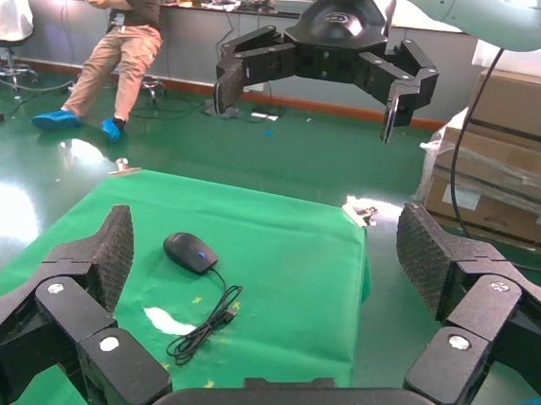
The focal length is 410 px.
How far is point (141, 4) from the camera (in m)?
2.71
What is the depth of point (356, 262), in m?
0.75
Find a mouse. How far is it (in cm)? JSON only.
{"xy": [189, 253], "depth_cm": 71.6}
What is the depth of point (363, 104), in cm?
323.1
